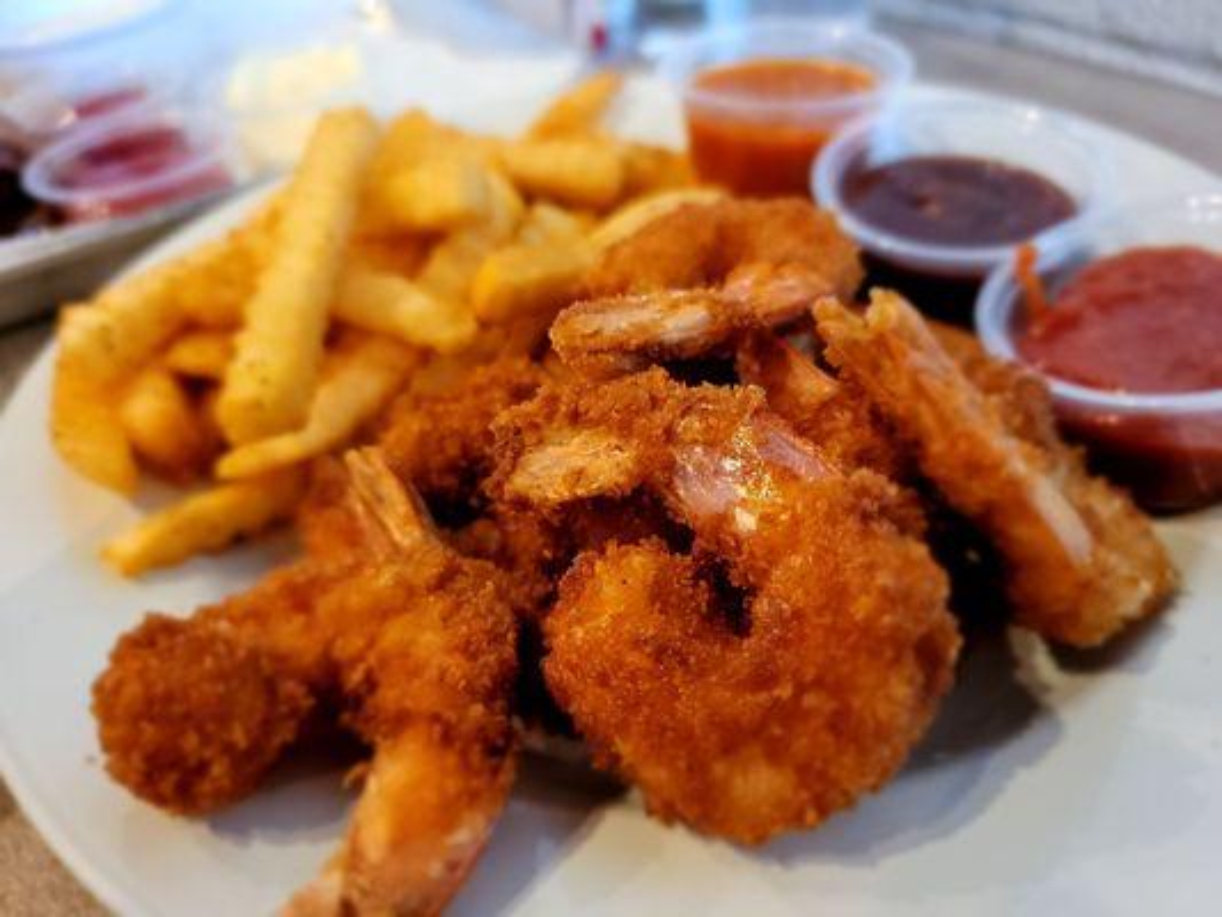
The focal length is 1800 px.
Does the plastic sauce cup located at (782,106) have a width larger than 1in? (Y/N)
Y

Which is at less depth: the french fry located at (296,285) or the fried shrimp located at (734,613)?
It looks like the fried shrimp is nearer.

How far from the camera would you say the plastic sauce cup located at (782,106) is? Answer in inches.
Estimated at 17.1in.

will need to grip the dipping sauce cup located at (954,191), how wide is it
Answer in inches.
2.6in, roughly.

Tell me if the fried shrimp located at (734,613) would slide into a 1in opening without touching the sides. (Y/N)
N

how wide would u say the french fry located at (296,285) is
Answer in inches.
0.6in, roughly.

From where this photo was taken, how far away is the small white bowl located at (957,138)? Answer in inches.
Its depth is about 17.0in.

how long is the small white bowl located at (957,138) actually, not in the image
Answer in inches.
around 2.7in

